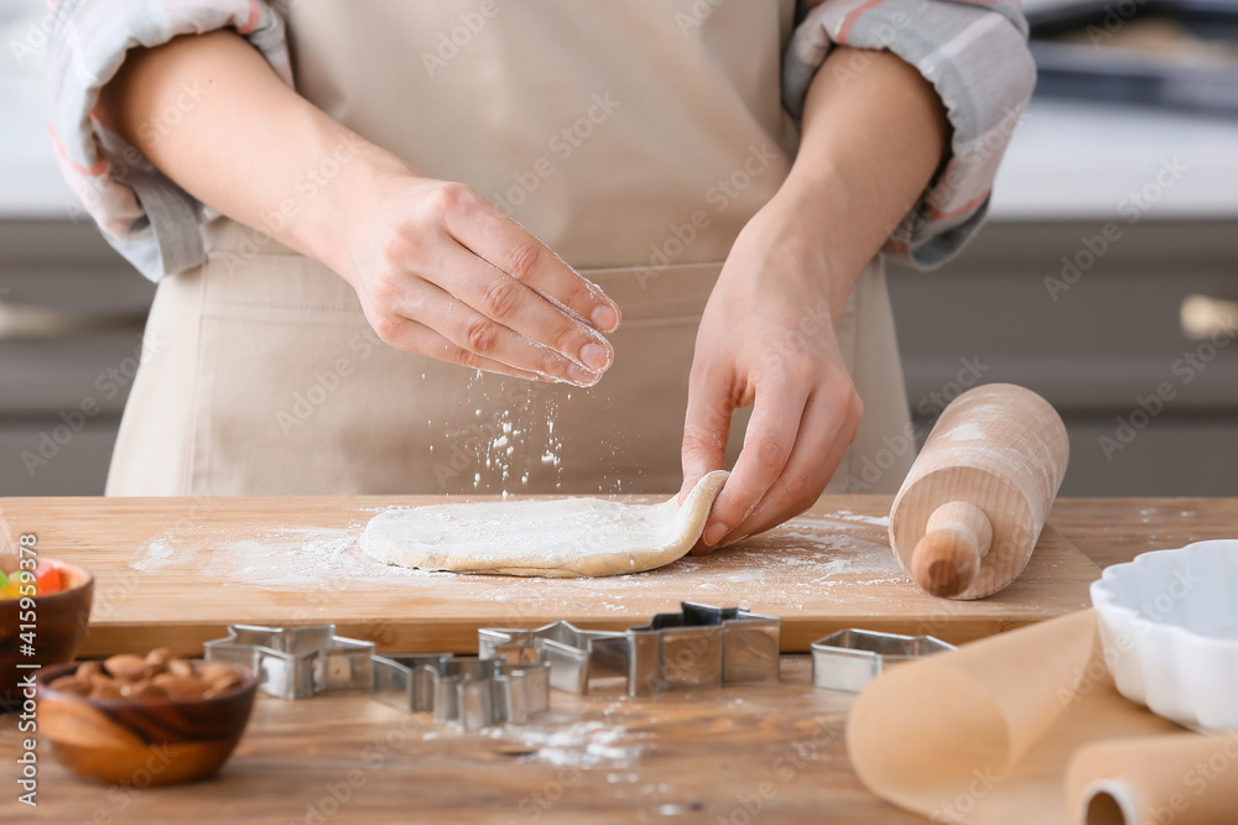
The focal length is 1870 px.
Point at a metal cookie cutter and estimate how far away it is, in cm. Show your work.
Pixel: (463, 688)
Opposite edges: (374, 680), (549, 695)
Span in pixels = sqrt((549 - 374)**2 + (695 - 680)**2) = 176 px
Actual span ~ 8.2 cm
Distance = focal length * actual span / span in pixels = 1870 * 8.2 / 176 = 87.1 cm
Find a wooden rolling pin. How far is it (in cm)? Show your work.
Pixel: (979, 492)
Opposite edges: (930, 591), (1029, 391)
Span in pixels = sqrt((1029 - 930)**2 + (591 - 391)**2) = 223 px
Actual span ~ 12.4 cm
Distance = focal length * actual span / span in pixels = 1870 * 12.4 / 223 = 104.0 cm
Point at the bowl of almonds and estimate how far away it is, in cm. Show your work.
Pixel: (144, 718)
Opposite edges: (40, 720), (253, 708)
Span in pixels = sqrt((253 - 40)**2 + (720 - 708)**2) = 213 px
Actual span ~ 9.1 cm
Distance = focal length * actual span / span in pixels = 1870 * 9.1 / 213 = 79.9 cm
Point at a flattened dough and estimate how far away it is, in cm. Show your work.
Pixel: (542, 534)
Opposite edges: (362, 544), (703, 527)
Span in pixels = sqrt((703 - 362)**2 + (544 - 527)**2) = 341 px
Actual span ~ 20.9 cm
Distance = focal length * actual span / span in pixels = 1870 * 20.9 / 341 = 114.6 cm
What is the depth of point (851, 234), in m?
1.28
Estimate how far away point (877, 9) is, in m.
1.33
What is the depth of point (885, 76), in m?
1.34
